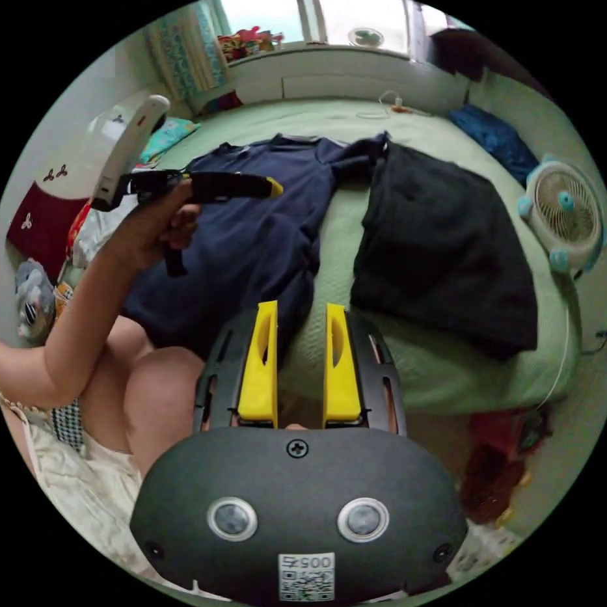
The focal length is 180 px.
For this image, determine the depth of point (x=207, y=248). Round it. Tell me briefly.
Depth: 9in.
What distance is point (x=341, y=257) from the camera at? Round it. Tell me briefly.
Around 8in.
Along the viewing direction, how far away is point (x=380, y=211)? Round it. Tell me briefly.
The depth is 7in.
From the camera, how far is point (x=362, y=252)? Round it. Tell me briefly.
That's 7in.
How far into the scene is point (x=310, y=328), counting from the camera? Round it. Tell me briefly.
I'd estimate 7in.
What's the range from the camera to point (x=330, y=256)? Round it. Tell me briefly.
Approximately 8in.
